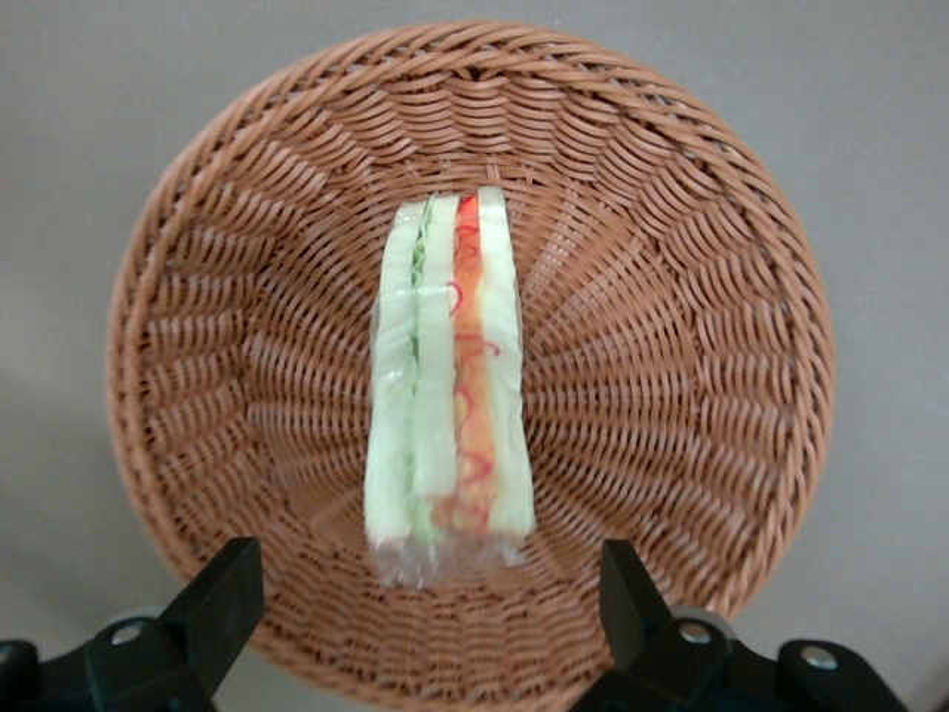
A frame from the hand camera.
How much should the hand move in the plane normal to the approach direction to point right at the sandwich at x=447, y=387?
Shift 0.003m right and 0.042m up.
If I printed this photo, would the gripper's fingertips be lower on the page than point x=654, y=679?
No.
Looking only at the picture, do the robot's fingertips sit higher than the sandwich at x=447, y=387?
No.
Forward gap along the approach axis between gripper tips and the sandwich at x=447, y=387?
Something like 0.020m.
